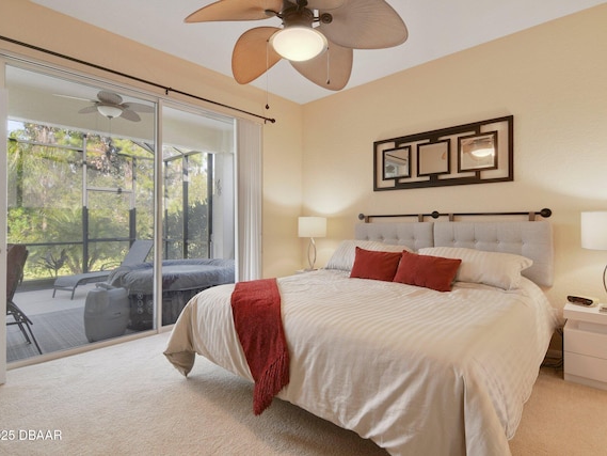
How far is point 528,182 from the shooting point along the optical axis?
281 cm

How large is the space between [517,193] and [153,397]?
3288 millimetres

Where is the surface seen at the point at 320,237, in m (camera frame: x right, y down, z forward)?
(0.24, 0.13, 4.45)

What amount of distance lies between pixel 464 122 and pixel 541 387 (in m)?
2.36

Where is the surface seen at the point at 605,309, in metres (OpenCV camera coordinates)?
(2.09, 0.56, 2.19)

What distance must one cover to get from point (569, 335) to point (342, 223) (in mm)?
2529

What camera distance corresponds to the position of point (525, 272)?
2.70 m

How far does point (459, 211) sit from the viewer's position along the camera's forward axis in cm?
321

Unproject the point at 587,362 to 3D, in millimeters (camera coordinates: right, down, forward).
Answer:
(1952, 925, 2181)

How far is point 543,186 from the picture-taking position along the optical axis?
2.73 meters

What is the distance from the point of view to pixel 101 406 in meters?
2.07

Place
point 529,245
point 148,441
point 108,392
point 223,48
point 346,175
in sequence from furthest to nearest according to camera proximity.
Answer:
point 346,175, point 223,48, point 529,245, point 108,392, point 148,441

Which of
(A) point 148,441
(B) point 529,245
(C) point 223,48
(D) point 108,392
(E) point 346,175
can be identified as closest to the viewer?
(A) point 148,441

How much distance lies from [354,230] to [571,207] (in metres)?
2.09

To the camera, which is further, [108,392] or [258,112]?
[258,112]

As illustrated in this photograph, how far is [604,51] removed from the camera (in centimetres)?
246

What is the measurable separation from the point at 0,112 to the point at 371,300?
2.86 metres

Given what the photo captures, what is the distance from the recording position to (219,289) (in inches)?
92.6

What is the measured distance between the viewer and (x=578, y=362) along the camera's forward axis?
7.26ft

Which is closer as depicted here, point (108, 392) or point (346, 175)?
point (108, 392)

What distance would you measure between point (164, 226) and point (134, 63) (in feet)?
5.16

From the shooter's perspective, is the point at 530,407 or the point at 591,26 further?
the point at 591,26

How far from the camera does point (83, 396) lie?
2.19 m
